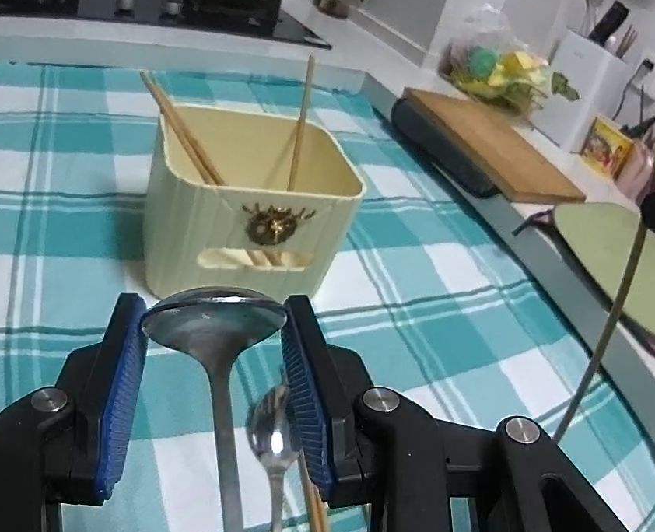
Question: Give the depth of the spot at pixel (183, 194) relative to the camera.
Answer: 31.3 centimeters

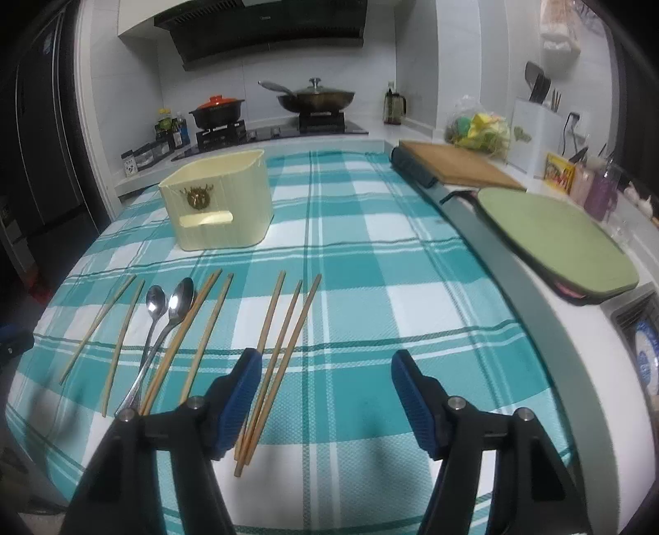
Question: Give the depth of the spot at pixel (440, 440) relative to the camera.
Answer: 6.2 centimeters

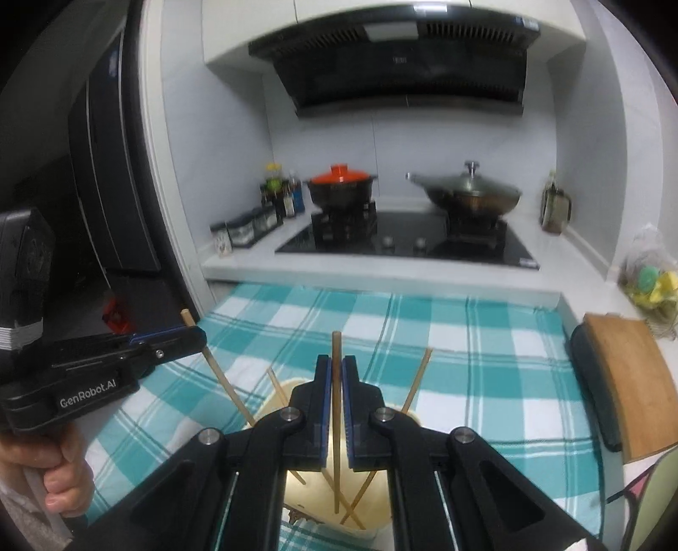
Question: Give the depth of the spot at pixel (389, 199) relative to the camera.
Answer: 101.9 centimeters

